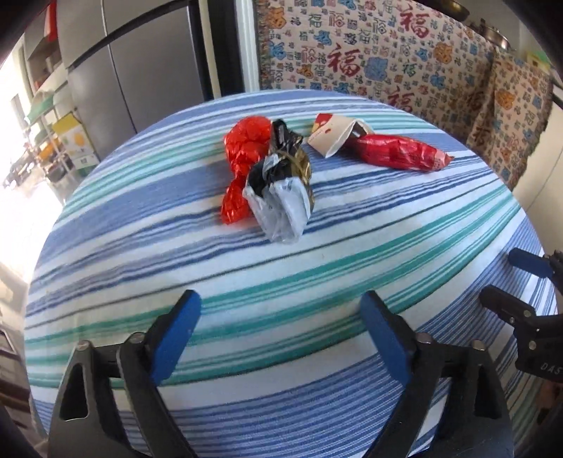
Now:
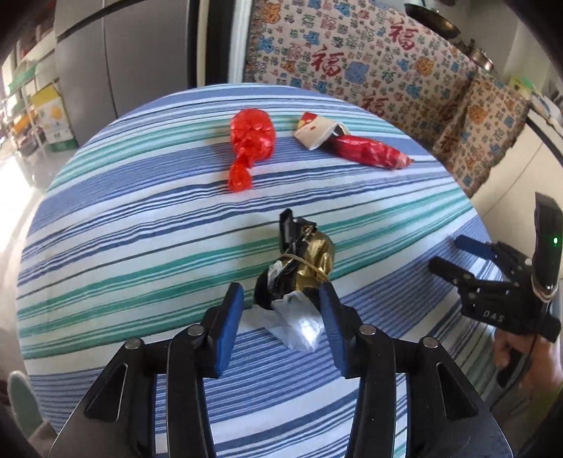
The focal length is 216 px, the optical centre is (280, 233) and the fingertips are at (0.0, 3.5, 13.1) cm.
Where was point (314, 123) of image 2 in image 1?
[329, 125]
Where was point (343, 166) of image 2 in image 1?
[369, 174]
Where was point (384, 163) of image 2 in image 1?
[419, 164]
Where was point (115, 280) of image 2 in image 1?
[100, 325]
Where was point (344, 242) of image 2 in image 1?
[373, 280]
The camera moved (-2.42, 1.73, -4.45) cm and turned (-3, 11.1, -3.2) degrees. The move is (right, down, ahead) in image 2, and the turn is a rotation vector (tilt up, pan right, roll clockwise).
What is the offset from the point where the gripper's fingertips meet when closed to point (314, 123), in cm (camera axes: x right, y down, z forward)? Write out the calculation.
In image 1: (329, 125)
Lens distortion: too large to triangulate
Estimated depth ~ 25.0 cm
Right of the camera ~ 4.3 cm
Down from the camera ~ -14.1 cm
Offset = (right, down, depth) - fingertips = (4.3, -14.1, 25.0) - (0.0, 3.5, 13.1) = (4.3, -17.6, 11.9) cm
Would closing now pinch that exact spot? no
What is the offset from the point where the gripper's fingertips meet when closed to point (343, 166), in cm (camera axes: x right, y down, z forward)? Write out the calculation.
In image 1: (369, 174)
Lens distortion: too large to triangulate
Estimated depth ~ 24.0 cm
Right of the camera ~ 7.5 cm
Down from the camera ~ -7.9 cm
Offset = (right, down, depth) - fingertips = (7.5, -7.9, 24.0) - (0.0, 3.5, 13.1) = (7.5, -11.4, 10.9) cm
Would closing now pinch that exact spot? no
